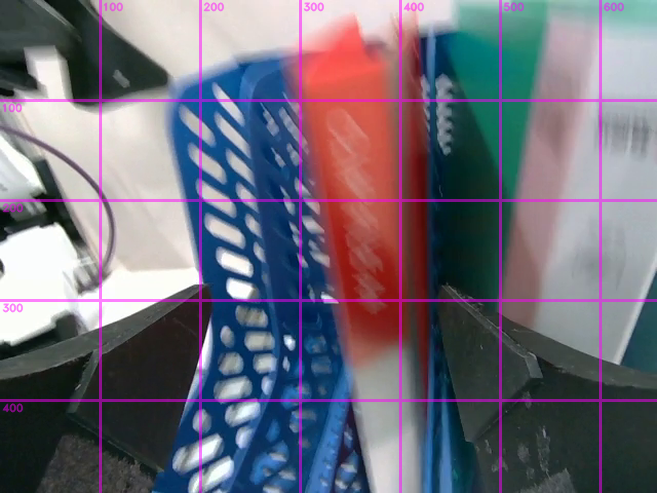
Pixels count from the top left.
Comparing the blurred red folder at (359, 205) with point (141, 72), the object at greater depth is point (141, 72).
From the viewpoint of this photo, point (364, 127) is 9 centimeters away.
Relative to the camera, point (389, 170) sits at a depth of 9 centimeters.
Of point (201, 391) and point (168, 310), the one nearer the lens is point (168, 310).
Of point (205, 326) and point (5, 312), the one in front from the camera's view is point (205, 326).
